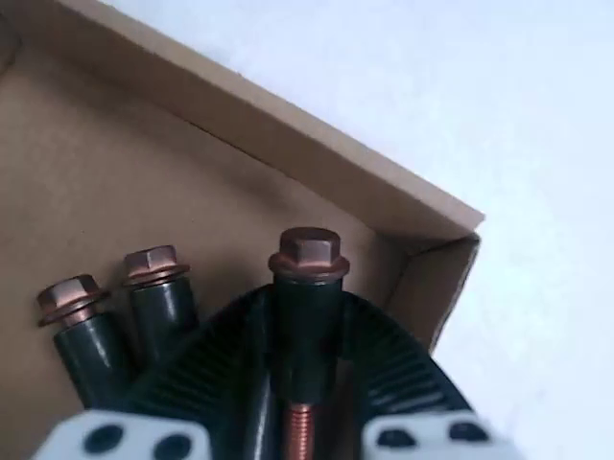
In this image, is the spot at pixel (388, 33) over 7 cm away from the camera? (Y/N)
Y

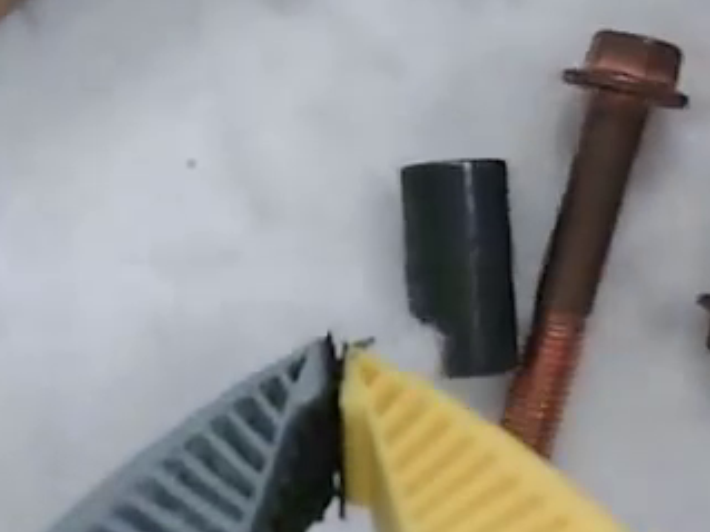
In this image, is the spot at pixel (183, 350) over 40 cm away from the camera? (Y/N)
N

